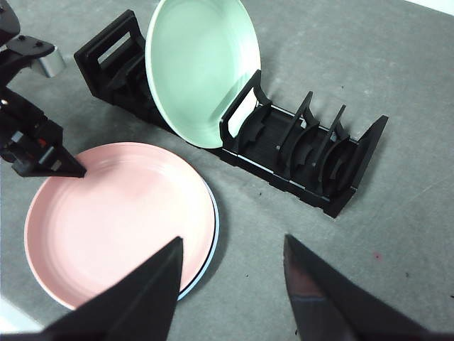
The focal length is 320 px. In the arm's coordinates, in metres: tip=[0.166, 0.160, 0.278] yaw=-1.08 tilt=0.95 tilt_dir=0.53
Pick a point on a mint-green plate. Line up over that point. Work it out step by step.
Mint-green plate: at (199, 67)
Spot straight below the gripper: (242, 332)
Gap right in the image ≈ -0.052 m
Gap up in the image ≈ 0.298 m
Image right, in the arm's axes = (cos(yaw), sin(yaw)) = (cos(-1.08), sin(-1.08)) = (0.471, -0.882)
Image up, in the arm's axes = (-sin(yaw), cos(yaw)) = (0.882, 0.471)
Move = gap right × image right + gap up × image up = -0.052 × (0.471, -0.882) + 0.298 × (0.882, 0.471) = (0.238, 0.186) m
Goal = tip + move = (0.166, 0.160) + (0.238, 0.186) = (0.404, 0.346) m
Distance to move = √(0.238² + 0.186²) = 0.302 m
Already lined up (within 0.02 m)? 0.302 ≥ 0.02, so no
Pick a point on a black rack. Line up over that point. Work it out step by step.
Black rack: at (298, 152)
Spot straight below the gripper: (242, 332)
Gap right in the image ≈ 0.078 m
Gap up in the image ≈ 0.219 m
Image right, in the arm's axes = (cos(yaw), sin(yaw)) = (cos(-1.08), sin(-1.08)) = (0.471, -0.882)
Image up, in the arm's axes = (-sin(yaw), cos(yaw)) = (0.882, 0.471)
Move = gap right × image right + gap up × image up = 0.078 × (0.471, -0.882) + 0.219 × (0.882, 0.471) = (0.230, 0.034) m
Goal = tip + move = (0.166, 0.160) + (0.230, 0.034) = (0.396, 0.194) m
Distance to move = √(0.230² + 0.034²) = 0.232 m
Already lined up (within 0.02 m)? 0.232 ≥ 0.02, so no
